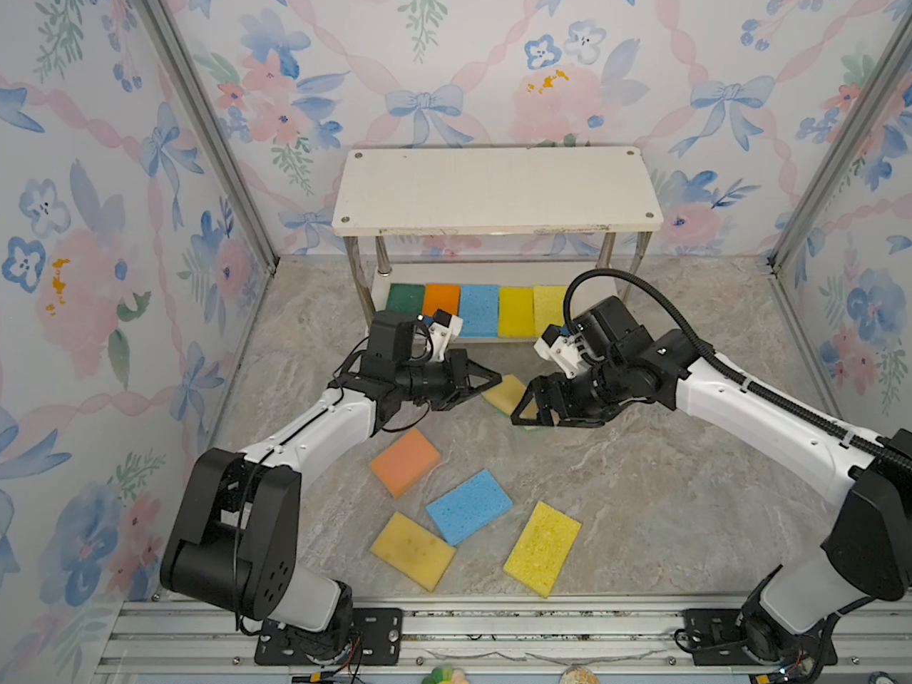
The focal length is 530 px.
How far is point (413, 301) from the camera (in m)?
1.04
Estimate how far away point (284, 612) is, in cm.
53.9
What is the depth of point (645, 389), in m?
0.60
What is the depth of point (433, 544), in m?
0.82
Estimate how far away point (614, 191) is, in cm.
84.8
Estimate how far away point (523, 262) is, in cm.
124.1
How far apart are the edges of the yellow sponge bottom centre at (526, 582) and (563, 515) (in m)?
0.11
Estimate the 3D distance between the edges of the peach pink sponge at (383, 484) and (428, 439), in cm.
10.3
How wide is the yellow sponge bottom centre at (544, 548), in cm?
7.9
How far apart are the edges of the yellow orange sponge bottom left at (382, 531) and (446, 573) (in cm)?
11.8
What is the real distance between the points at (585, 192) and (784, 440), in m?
0.49
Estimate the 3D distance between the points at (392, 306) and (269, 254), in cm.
39.7
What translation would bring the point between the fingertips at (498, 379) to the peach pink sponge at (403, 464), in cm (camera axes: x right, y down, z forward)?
-16.0, 15.4, 6.6
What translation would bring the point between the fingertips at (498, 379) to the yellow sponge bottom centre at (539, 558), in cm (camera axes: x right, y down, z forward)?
6.3, 27.0, -2.8
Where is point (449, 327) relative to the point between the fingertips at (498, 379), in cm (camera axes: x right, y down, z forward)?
-7.5, -8.3, -1.7
